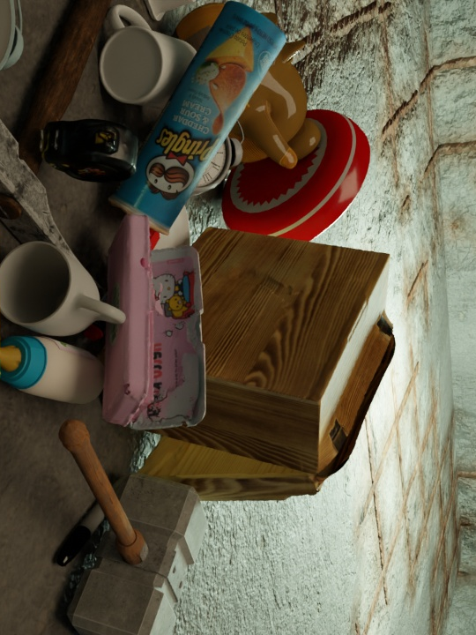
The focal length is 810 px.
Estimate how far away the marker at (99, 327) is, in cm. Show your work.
Edges: (158, 233), (88, 342)
True size parallel to the image plane ≈ 13.2 cm
Size in pixels = √((158 - 88)² + (342 - 233)²) = 130 px
Distance = focal length × true size / size in pixels = 810 × 13.2 / 130 = 82.2 cm
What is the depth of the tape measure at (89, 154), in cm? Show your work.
Edges: (40, 144), (138, 153)
True size parallel to the image plane ≈ 8.2 cm
Size in pixels = √((138 - 40)² + (153 - 144)²) = 98 px
Distance = focal length × true size / size in pixels = 810 × 8.2 / 98 = 67.8 cm
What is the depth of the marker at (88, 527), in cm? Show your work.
Edges: (125, 477), (57, 565)
True size parallel to the image plane ≈ 11.2 cm
Size in pixels = √((125 - 57)² + (565 - 477)²) = 111 px
Distance = focal length × true size / size in pixels = 810 × 11.2 / 111 = 81.7 cm
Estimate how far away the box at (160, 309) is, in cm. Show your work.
Edges: (145, 217), (145, 430)
True size parallel to the image plane ≈ 19.9 cm
Size in pixels = 430 - 217 = 213 px
Distance = focal length × true size / size in pixels = 810 × 19.9 / 213 = 75.7 cm
